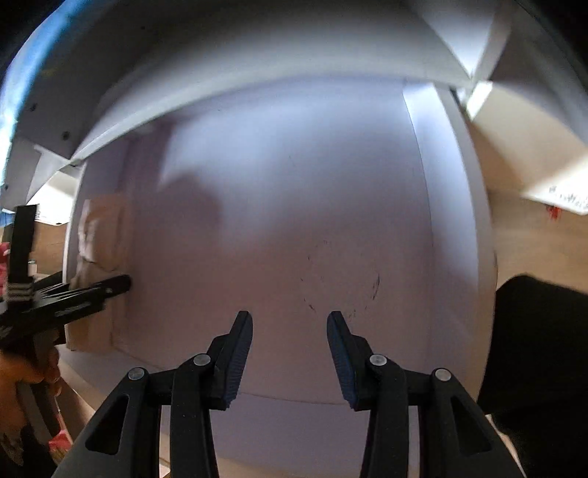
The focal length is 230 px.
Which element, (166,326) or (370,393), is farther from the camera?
(166,326)

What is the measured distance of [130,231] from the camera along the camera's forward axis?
0.26m

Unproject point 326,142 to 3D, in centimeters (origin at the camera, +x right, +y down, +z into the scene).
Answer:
(3.8, -12.0, 21.5)

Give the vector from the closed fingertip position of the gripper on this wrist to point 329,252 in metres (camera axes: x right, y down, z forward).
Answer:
(0.035, -0.040, 0.071)

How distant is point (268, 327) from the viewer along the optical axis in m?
0.20

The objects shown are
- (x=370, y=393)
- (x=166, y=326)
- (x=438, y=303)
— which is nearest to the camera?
(x=370, y=393)

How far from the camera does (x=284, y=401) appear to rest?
191 millimetres

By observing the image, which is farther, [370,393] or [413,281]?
[413,281]

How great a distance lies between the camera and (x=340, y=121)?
8.42 inches

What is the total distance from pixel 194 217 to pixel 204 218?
0.049 feet

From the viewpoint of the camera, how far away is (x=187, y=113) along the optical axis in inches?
9.94

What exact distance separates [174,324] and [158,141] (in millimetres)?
261

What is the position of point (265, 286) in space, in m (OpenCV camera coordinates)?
(-0.023, 0.028, 0.208)

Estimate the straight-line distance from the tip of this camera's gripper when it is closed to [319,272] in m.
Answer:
0.08

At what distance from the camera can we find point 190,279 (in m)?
0.23

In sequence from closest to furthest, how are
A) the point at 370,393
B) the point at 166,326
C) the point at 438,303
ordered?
the point at 370,393 < the point at 438,303 < the point at 166,326

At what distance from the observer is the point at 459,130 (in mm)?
116

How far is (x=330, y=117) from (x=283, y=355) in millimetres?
255

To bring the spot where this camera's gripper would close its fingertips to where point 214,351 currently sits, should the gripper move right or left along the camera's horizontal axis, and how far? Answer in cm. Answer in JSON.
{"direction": "left", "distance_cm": 3.2}

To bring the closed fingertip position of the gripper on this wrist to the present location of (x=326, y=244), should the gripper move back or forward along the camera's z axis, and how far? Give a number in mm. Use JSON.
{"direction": "forward", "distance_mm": 72}

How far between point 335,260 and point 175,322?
0.614ft

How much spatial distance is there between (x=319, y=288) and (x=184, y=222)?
0.545ft

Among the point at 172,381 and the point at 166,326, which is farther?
the point at 166,326

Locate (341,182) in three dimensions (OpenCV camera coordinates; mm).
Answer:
(50, -71, 206)

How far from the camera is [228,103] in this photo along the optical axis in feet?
0.80

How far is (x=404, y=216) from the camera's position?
188 mm

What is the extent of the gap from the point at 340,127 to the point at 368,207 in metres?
0.10
